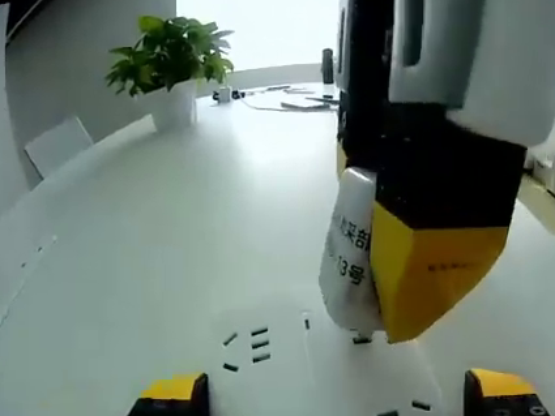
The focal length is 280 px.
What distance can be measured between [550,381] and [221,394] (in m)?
0.163

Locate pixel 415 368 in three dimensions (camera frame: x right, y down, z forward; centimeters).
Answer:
(4.9, 5.8, 7.9)

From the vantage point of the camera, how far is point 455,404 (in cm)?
7.8

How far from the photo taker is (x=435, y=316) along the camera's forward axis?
0.056 m

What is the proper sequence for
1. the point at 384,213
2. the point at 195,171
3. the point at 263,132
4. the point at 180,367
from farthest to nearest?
the point at 263,132, the point at 195,171, the point at 180,367, the point at 384,213

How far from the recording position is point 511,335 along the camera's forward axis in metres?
0.099

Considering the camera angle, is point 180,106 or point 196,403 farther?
point 180,106

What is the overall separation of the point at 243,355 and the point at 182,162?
0.371m

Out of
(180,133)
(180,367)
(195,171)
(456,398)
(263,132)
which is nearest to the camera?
(456,398)

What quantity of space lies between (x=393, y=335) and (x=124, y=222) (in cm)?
29.4

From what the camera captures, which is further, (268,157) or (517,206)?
(268,157)

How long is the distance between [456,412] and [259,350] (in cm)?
9.1

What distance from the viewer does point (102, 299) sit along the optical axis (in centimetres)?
17.5

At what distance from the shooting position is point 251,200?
26.9cm

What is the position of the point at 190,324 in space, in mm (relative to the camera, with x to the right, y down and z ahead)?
(-54, 66, 148)

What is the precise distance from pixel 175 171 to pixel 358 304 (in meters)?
0.365

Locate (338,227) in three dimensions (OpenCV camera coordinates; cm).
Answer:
(1.8, 0.6, 7.9)

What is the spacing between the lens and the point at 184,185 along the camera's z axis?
0.330 meters

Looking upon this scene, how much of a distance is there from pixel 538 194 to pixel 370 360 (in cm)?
268.5

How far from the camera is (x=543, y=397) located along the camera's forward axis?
61mm

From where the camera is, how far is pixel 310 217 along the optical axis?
22.9cm

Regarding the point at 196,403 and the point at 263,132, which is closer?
the point at 196,403

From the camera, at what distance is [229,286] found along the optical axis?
0.562ft
